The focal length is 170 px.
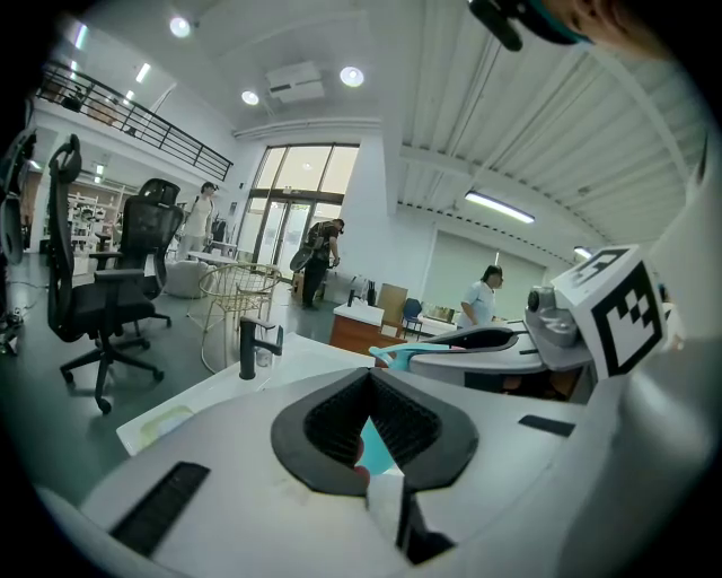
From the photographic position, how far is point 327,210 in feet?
13.565

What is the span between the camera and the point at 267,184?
14.163 feet

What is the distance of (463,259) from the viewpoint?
3684 mm

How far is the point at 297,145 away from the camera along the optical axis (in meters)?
4.158

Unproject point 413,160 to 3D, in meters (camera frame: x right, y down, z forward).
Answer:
(0.614, -1.588, 1.799)

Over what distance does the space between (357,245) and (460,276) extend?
2545 millimetres

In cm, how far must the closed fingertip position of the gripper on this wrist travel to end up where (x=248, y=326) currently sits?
38.2

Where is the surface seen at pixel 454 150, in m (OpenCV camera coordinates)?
(1.085, -1.659, 1.588)

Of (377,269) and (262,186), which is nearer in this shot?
(377,269)

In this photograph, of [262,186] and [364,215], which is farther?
[262,186]

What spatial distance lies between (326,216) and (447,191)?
9.491 feet

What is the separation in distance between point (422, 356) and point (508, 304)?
5073 mm

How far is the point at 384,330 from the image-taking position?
1.870m

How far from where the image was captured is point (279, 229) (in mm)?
4303

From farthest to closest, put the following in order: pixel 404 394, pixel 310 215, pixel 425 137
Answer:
pixel 310 215 → pixel 425 137 → pixel 404 394

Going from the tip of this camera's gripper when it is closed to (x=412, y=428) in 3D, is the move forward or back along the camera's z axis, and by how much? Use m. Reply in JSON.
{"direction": "back", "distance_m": 0.046}

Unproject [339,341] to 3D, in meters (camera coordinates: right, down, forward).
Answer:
(-0.212, 0.453, 1.378)

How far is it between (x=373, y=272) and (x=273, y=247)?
2.906m

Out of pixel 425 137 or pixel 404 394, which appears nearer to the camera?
pixel 404 394

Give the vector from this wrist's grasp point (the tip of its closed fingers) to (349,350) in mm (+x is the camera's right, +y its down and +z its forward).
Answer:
(-136, 477, 1267)

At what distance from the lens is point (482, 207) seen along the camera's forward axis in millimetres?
2638

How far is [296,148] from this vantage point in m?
4.187

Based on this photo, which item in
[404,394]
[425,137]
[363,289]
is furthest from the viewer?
[363,289]

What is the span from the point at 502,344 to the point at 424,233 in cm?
397.8

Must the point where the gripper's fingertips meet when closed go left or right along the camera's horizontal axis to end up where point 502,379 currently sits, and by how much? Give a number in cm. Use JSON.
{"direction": "right", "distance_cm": 7.9}

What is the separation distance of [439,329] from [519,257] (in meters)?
2.892

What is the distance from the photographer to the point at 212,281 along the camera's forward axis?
1.964 meters
